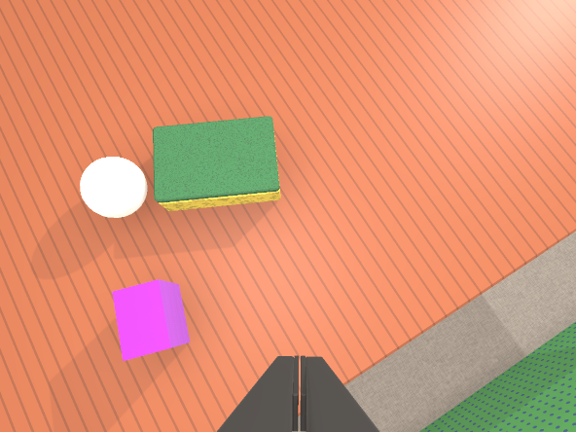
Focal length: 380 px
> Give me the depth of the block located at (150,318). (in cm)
22.8
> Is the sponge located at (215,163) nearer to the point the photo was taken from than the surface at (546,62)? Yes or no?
Yes
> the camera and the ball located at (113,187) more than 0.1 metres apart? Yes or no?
Yes
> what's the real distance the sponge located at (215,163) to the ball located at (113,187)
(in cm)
6.7
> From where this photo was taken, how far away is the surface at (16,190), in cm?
29.4
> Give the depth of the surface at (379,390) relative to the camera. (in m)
0.927
